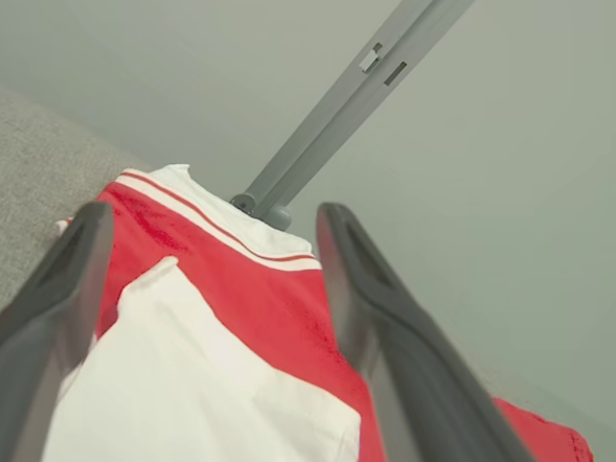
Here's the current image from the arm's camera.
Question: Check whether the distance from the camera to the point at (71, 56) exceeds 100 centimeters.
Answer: no

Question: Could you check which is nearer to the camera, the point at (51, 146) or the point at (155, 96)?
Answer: point at (51, 146)

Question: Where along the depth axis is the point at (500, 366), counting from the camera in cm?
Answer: 53.7

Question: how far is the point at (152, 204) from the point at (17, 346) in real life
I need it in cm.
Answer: 22.0

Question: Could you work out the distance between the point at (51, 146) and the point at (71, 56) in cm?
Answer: 35.2

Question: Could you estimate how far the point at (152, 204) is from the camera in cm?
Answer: 27.8

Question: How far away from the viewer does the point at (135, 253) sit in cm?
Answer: 23.9

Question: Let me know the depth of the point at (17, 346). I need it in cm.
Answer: 6.5

